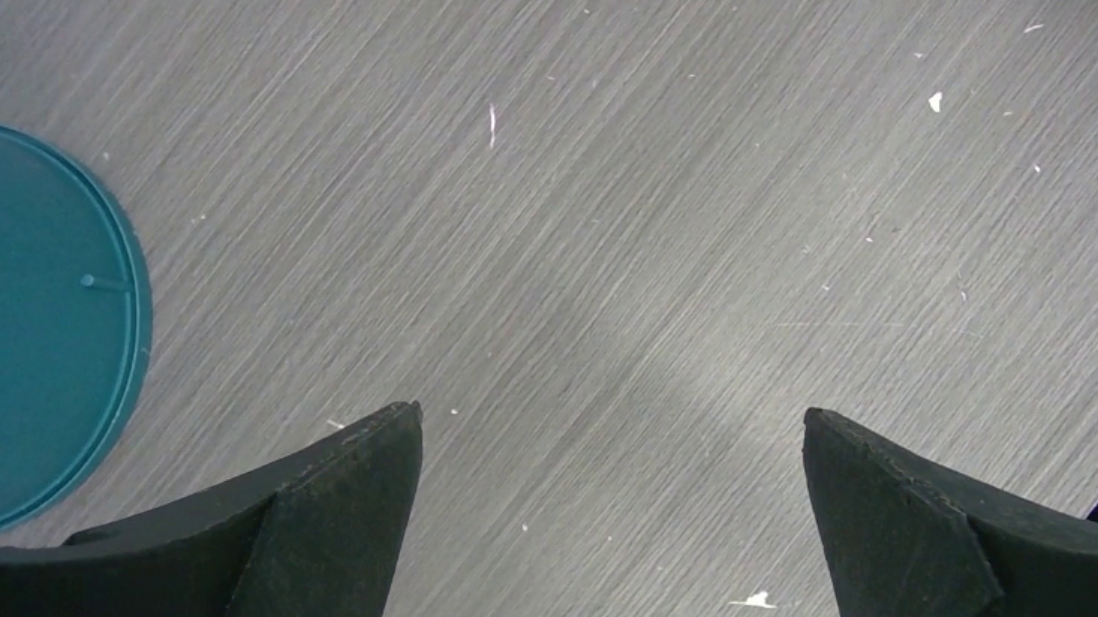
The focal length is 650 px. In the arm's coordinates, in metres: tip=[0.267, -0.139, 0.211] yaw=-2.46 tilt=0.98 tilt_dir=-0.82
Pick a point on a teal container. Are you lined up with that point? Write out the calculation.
Teal container: pixel (68, 280)
Spot straight below the gripper: (649, 414)
Error right in the picture ~ -0.312 m
Error up in the picture ~ 0.070 m
Picture right, in the arm's axes = (cos(yaw), sin(yaw)) = (cos(-2.46), sin(-2.46)) = (-0.777, -0.630)
Picture up, in the arm's axes = (-sin(yaw), cos(yaw)) = (0.630, -0.777)
Move = error right * picture right + error up * picture up = -0.312 * (-0.777, -0.630) + 0.070 * (0.630, -0.777) = (0.287, 0.142) m
Goal = tip + move = (0.267, -0.139) + (0.287, 0.142) = (0.554, 0.003) m
Distance to move = sqrt(0.287**2 + 0.142**2) = 0.320 m
Lined up (within 0.02 m)? 0.320 >= 0.02, so no
